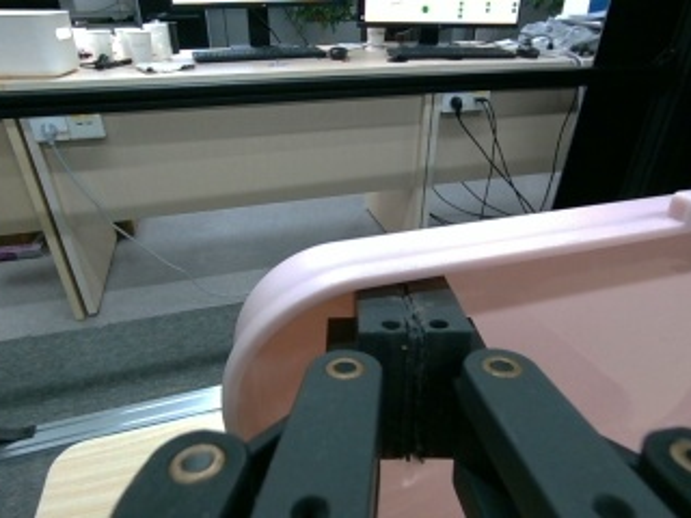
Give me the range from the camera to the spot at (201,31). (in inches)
103.0 inches

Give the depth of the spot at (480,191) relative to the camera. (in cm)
209.8 centimeters

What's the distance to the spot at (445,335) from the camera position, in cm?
7.7 centimeters

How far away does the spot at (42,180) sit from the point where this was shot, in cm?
130.6 centimeters

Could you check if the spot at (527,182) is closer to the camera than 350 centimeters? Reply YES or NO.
YES

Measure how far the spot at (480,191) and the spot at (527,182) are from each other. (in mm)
342 millimeters

